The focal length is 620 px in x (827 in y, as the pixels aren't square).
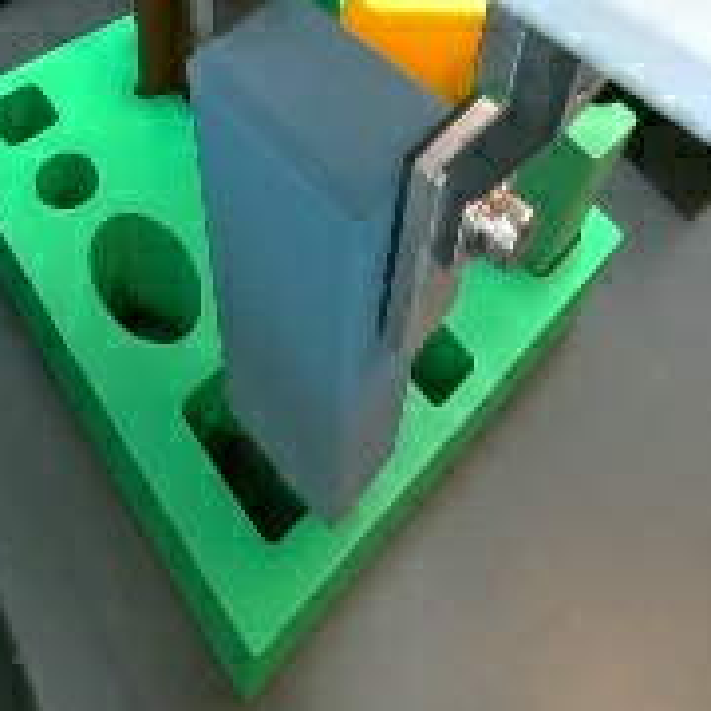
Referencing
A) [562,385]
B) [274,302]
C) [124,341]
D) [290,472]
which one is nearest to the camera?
[274,302]

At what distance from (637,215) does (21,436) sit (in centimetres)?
35.8

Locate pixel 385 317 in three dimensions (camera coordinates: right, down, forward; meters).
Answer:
(0.006, -0.006, 0.138)

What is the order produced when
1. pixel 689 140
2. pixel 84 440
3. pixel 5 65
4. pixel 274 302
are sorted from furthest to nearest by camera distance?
pixel 689 140
pixel 5 65
pixel 84 440
pixel 274 302

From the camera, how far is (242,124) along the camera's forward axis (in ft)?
0.406

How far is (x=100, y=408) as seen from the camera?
0.215 m

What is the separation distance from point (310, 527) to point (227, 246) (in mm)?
87

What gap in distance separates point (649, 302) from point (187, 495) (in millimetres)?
279

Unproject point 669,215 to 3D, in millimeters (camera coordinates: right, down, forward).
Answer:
(192, -65, 403)

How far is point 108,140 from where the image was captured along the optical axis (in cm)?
26.6

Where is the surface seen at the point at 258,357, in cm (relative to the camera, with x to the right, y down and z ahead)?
(-2.7, 0.0, 17.2)

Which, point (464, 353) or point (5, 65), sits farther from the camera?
point (5, 65)

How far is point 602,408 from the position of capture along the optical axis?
1.059ft

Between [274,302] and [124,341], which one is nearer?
[274,302]

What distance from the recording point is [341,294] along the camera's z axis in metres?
0.127

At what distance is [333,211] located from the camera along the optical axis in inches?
4.54

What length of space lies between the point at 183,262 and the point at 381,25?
0.114 meters

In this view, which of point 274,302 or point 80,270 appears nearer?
point 274,302

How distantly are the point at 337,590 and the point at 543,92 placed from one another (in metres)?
0.171

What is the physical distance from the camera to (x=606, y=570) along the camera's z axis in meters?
0.283

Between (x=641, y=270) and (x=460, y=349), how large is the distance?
17.2 cm

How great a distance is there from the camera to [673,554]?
0.294 meters

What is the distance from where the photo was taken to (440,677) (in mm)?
246
